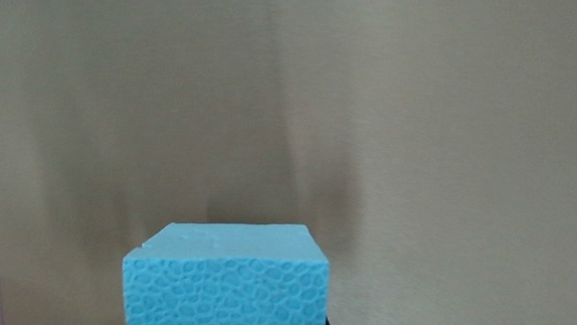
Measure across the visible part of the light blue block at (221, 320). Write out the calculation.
Real size ≈ 5.6 cm
Endpoints: (127, 320), (324, 320)
Apparent size = 324 − 127 = 197 px
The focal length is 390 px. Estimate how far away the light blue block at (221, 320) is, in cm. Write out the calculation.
Distance = focal length × real size / apparent size = 390 × 5.6 / 197 = 11.1 cm
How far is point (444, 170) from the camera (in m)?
0.171
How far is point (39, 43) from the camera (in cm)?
17.4
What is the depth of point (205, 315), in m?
0.108
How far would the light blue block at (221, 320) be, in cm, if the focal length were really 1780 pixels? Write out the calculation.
Distance = focal length × real size / apparent size = 1780 × 5.6 / 197 = 50.6 cm
